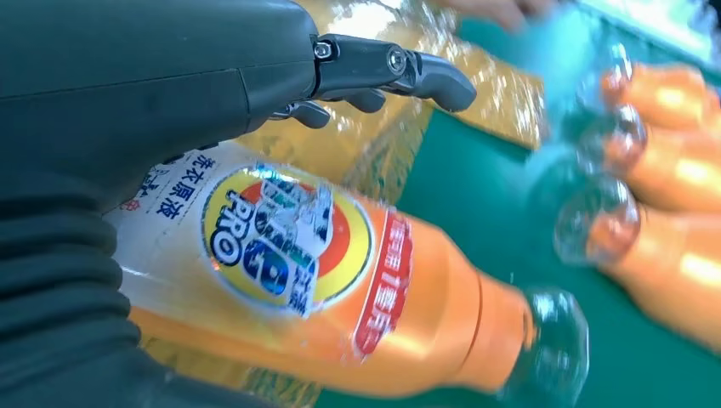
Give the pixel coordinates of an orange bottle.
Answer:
[339,272]

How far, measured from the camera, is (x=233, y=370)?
0.629 feet

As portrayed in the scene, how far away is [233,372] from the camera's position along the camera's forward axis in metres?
0.19

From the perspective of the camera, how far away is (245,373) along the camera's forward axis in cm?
19.3
